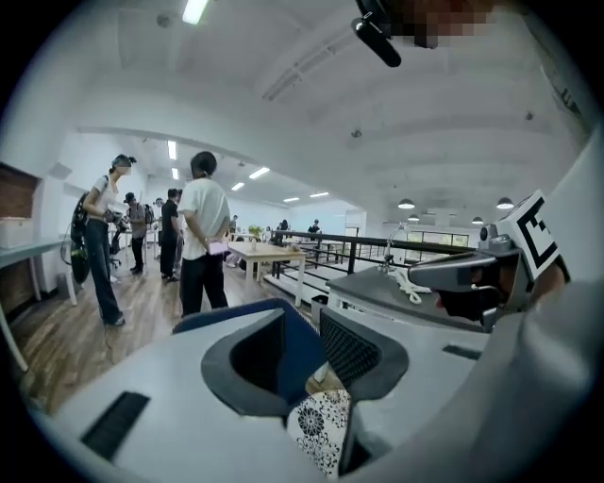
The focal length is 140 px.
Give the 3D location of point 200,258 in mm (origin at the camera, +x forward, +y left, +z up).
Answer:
(908, 747, -143)

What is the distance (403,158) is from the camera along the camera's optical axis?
3480 millimetres

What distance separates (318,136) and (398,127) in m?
1.96

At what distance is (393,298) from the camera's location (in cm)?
54.4

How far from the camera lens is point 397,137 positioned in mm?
2742

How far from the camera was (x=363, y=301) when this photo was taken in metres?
0.58

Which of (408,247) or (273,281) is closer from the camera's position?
(408,247)

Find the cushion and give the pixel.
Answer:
[321,429]

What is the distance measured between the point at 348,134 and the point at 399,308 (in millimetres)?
4087

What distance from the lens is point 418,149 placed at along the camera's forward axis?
288.6 cm

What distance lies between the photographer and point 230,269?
10.620 ft

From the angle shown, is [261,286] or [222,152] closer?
[222,152]

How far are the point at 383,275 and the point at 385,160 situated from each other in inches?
178.93

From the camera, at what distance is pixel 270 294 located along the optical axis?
2147mm

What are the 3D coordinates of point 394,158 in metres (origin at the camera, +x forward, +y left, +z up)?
(3.596, -2.819, 2.522)

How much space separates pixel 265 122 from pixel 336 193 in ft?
8.41

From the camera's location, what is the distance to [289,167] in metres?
2.68

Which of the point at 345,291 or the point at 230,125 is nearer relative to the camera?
the point at 345,291
